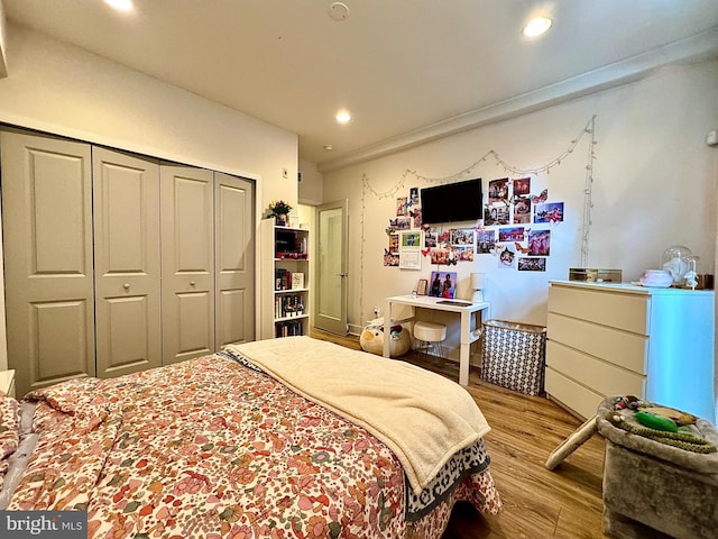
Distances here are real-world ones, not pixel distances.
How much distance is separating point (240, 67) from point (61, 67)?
125 cm

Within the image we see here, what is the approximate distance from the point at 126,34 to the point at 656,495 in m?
3.97

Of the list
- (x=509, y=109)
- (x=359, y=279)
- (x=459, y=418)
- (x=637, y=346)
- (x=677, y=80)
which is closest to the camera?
(x=459, y=418)

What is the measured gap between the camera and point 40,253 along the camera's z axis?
204 centimetres

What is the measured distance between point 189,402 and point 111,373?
1.73 meters

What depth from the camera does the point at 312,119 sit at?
3180 millimetres

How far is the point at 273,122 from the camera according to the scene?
3268 mm

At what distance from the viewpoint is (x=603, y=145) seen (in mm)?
2465

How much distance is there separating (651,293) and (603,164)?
1.34 metres

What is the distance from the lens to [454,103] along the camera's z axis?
9.37 ft

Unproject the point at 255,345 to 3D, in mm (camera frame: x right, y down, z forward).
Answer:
(-696, 508, 1915)

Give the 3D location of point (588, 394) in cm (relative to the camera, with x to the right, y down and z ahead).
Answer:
(168, 91, 209)

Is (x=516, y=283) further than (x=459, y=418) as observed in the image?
Yes

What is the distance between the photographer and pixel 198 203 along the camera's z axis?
2775 mm

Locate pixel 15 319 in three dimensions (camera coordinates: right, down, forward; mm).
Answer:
(-2369, 344, 1968)

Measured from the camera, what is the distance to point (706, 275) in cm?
195

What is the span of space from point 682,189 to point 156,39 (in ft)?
13.3

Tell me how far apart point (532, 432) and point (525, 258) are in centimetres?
160

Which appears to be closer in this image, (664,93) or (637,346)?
(637,346)

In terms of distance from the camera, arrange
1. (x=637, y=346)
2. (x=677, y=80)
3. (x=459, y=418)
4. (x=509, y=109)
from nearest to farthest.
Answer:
(x=459, y=418) → (x=637, y=346) → (x=677, y=80) → (x=509, y=109)

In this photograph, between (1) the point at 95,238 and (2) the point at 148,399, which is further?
(1) the point at 95,238

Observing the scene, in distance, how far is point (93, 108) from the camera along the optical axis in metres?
2.23

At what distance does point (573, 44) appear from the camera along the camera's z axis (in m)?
2.05
